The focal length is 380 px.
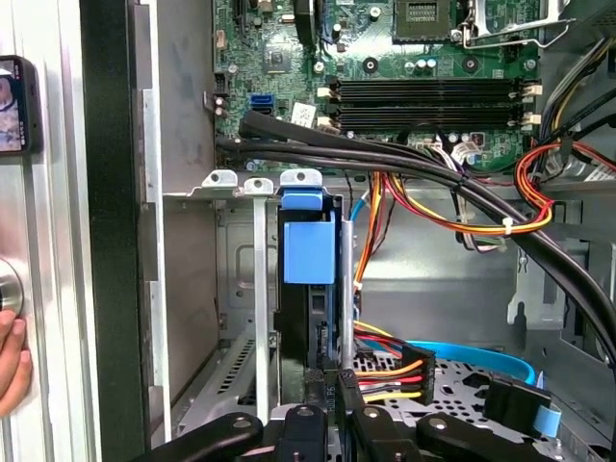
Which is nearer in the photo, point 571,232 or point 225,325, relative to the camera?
point 571,232

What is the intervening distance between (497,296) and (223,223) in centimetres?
23.5

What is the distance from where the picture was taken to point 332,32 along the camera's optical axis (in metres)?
0.284

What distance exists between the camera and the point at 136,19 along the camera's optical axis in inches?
5.68

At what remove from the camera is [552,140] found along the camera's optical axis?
269 mm

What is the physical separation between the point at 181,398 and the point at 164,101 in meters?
0.168

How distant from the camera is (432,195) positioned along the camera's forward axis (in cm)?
31.1

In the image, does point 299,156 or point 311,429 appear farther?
point 299,156

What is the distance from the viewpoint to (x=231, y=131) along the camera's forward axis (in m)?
0.296

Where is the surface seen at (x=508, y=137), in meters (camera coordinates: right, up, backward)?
(0.153, 0.075, -0.287)

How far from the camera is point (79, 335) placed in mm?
336

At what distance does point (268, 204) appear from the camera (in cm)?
16.7

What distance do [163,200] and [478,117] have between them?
237 millimetres

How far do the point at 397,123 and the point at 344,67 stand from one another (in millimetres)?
59

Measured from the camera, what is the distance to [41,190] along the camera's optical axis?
32.7 centimetres

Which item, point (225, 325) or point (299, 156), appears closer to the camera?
point (299, 156)

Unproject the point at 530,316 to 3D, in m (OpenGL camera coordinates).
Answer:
(0.151, -0.055, -0.255)
